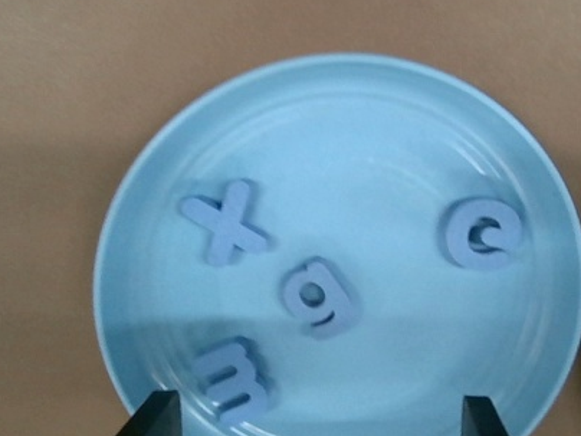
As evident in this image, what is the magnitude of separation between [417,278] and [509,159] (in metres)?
0.065

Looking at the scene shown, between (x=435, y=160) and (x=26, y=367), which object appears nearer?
(x=435, y=160)

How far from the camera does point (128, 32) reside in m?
0.229

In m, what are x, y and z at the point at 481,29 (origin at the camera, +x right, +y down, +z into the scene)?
(0.078, -0.078, 0.221)

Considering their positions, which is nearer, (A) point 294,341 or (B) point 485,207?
(B) point 485,207

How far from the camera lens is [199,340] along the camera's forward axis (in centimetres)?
24.9

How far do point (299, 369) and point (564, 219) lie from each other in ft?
0.430

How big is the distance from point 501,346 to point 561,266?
47 mm

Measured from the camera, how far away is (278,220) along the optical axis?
238 millimetres

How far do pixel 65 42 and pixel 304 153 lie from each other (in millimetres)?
104

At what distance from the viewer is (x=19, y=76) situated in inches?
9.26

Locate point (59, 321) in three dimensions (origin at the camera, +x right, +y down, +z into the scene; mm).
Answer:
(-100, 45, 257)

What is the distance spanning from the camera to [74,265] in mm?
251

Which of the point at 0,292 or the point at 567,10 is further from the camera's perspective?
the point at 0,292

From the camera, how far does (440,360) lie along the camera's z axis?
9.74 inches

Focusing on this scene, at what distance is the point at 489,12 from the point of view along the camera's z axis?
8.64 inches

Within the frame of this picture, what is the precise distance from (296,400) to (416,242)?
9.1 cm

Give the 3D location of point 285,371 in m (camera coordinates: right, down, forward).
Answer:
(-0.002, 0.069, 0.253)

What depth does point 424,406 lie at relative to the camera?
9.90 inches

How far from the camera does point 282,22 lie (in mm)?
225

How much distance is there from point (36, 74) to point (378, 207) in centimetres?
14.8
